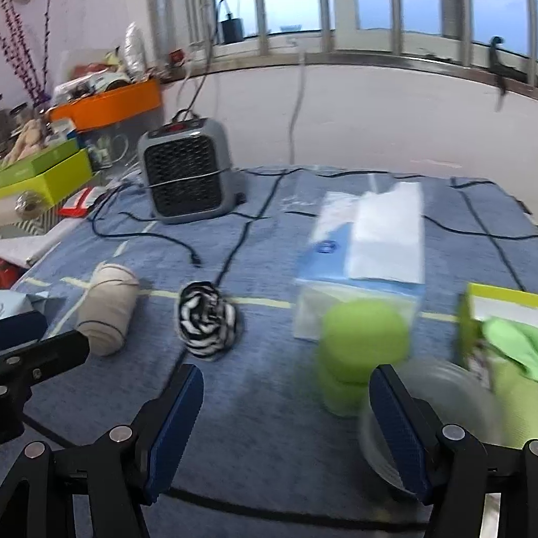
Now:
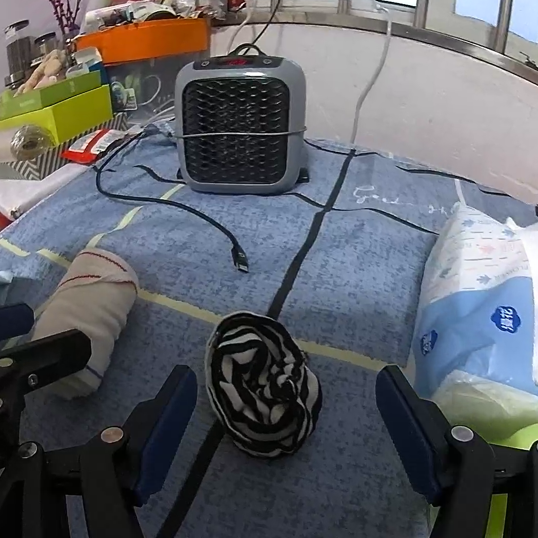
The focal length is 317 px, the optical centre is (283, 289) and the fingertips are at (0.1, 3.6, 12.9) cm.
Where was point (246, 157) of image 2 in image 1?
[194, 193]
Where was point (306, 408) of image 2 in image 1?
[226, 322]
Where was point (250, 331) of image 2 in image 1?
[196, 290]
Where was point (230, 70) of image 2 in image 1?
[171, 135]
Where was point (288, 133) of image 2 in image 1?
[219, 171]
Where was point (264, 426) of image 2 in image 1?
[204, 336]
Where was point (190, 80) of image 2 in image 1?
[147, 146]
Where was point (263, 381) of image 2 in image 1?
[204, 315]
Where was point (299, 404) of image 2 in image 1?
[222, 320]
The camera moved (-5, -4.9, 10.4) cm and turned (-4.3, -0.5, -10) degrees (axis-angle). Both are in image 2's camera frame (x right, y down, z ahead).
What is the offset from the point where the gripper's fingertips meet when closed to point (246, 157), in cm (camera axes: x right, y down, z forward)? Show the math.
In image 1: (194, 193)
Lens distortion: too large to triangulate
Depth ~ 25.9 cm
Right of the camera ~ -3.2 cm
Down from the camera ~ -11.6 cm
From the fingertips = (right, down, depth) - fingertips = (-3.2, -11.6, 25.9) - (0.1, 3.6, 12.9) = (-3.3, -15.2, 13.0) cm
Between the fingers? no
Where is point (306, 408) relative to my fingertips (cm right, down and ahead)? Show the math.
In image 1: (226, 322)
Lens distortion: small
With the camera's turn undone = (226, 322) rotated by (4.3, 0.5, 10) degrees = (226, 288)
Disparity in y = 288 - 408 = -120 px
Pixels from centre = 288 - 289 = -1 px
Depth = (focal length * move down - pixels from centre * move ahead) / disparity = (317 * (-4.9) - (-1) * 10.4) / (-120) = (-1553.3 - (-10.4)) / (-120) = -1542.9 / (-120) = 12.9 cm
Right of the camera ~ 1.0 cm
Down from the camera ~ 5.1 cm
From the fingertips = (right, down, depth) - fingertips = (1.0, 5.1, 12.9) - (0.1, 3.6, 12.9) = (0.9, 1.5, 0.0) cm
Between the fingers? maybe
